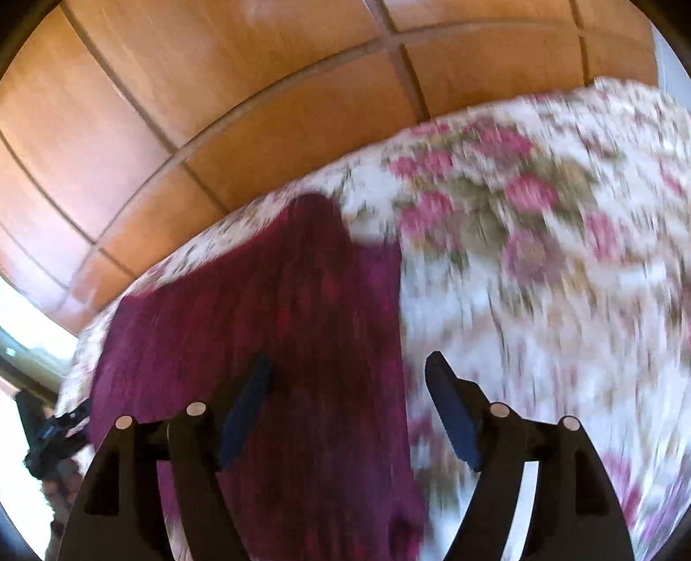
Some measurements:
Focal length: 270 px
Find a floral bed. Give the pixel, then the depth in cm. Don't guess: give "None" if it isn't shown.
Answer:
543,280, 14.9 centimetres
